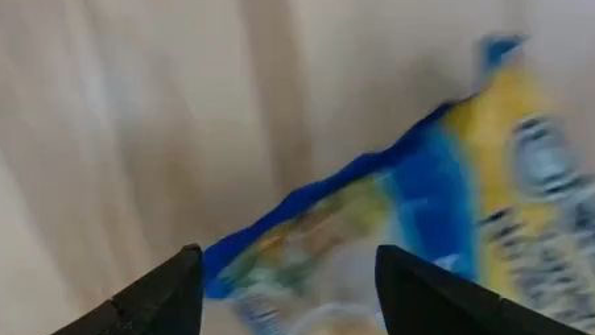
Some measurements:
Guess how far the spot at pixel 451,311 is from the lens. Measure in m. 0.074 m
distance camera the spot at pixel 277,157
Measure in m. 0.150 m
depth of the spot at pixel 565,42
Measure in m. 0.164 m
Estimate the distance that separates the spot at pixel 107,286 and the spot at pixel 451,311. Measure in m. 0.119 m
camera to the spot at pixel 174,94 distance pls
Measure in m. 0.139 m
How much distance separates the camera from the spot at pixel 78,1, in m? 0.128 m
